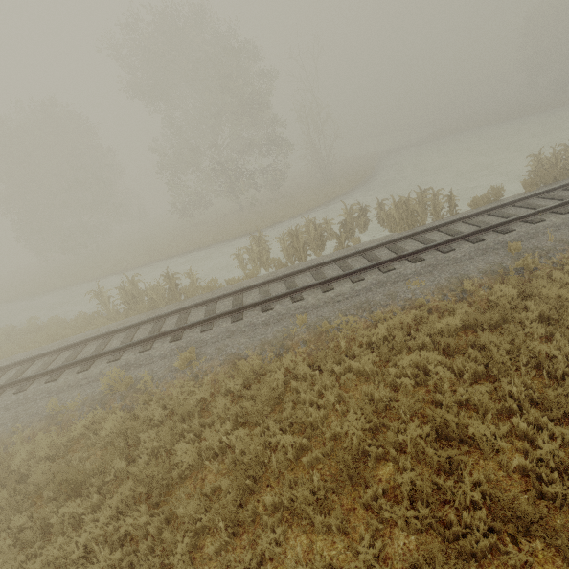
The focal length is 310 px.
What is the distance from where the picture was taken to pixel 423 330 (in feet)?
23.8

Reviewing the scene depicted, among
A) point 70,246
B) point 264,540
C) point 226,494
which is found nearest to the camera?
point 264,540

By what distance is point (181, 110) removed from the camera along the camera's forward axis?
89.3 ft

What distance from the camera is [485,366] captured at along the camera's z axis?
238 inches

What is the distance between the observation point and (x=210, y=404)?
743 centimetres

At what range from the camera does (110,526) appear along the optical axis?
4849mm

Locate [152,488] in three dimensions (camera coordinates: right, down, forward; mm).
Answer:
(-2408, 3733, 5612)

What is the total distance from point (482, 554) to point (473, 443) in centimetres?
160

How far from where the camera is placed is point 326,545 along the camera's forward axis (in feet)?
13.8

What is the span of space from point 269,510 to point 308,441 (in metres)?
1.34

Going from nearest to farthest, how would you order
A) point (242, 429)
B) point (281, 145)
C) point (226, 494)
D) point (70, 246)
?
1. point (226, 494)
2. point (242, 429)
3. point (281, 145)
4. point (70, 246)

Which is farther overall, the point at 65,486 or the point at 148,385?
the point at 148,385

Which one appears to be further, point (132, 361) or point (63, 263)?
point (63, 263)

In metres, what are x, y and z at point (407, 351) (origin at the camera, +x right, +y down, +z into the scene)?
(2.84, 1.53, 7.00)

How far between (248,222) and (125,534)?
70.7ft

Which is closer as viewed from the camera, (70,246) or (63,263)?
(70,246)

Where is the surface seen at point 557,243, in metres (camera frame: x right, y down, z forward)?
(7.58, -1.13, 8.45)

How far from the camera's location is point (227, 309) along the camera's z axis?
1044 centimetres

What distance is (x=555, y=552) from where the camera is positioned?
11.4 ft

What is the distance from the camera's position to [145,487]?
5.62m

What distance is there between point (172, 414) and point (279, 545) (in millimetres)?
4217
